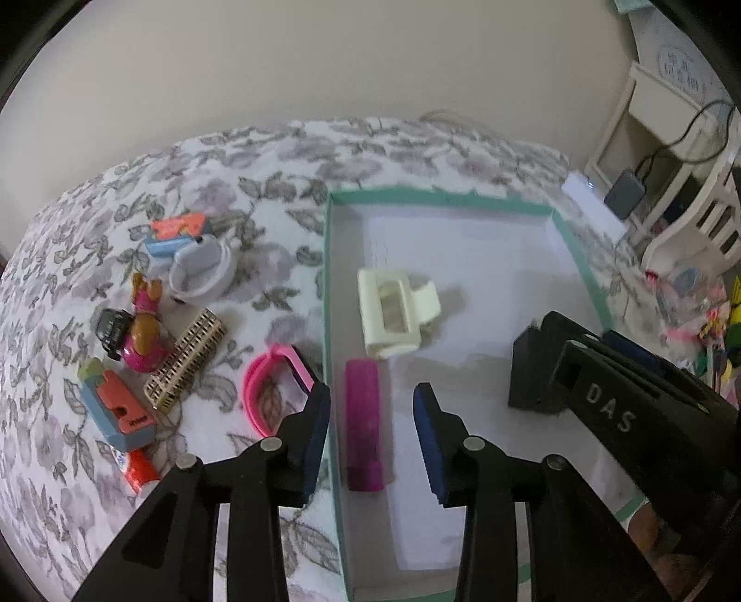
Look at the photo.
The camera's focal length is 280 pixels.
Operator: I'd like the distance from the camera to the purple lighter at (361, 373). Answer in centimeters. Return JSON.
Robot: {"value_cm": 17.1}
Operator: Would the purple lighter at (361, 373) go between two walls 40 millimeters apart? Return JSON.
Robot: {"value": true}
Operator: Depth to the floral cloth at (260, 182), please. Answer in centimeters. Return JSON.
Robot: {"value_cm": 26.8}
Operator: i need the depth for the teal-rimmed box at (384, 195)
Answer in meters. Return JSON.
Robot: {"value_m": 0.225}
